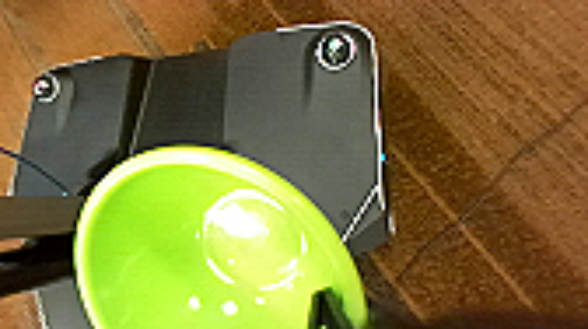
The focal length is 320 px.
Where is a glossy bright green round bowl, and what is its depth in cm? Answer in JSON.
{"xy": [211, 250], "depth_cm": 16.6}
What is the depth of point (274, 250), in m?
0.154
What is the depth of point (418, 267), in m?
0.658
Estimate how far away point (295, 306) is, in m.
0.152
